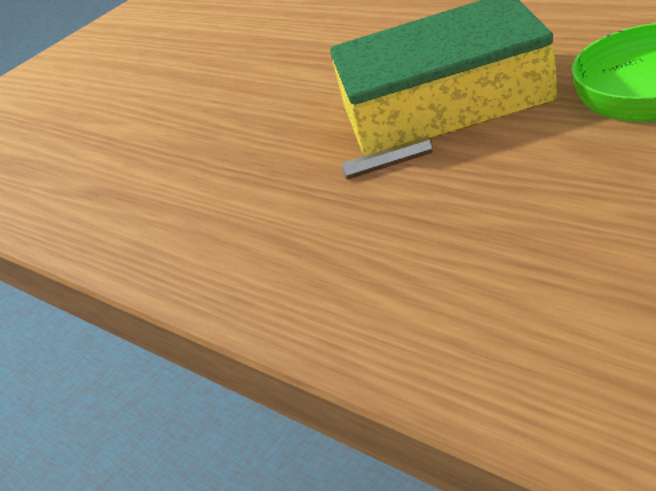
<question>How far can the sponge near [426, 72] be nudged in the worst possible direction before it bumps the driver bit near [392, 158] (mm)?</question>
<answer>6</answer>
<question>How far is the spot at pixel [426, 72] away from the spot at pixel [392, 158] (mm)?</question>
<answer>46</answer>
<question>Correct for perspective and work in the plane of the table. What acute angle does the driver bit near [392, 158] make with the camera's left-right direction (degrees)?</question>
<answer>10</answer>
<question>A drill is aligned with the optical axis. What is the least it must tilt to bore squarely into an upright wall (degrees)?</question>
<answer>34</answer>
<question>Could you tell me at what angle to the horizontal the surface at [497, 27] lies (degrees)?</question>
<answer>0</answer>
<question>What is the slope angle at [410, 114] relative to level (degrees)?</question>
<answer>90</answer>
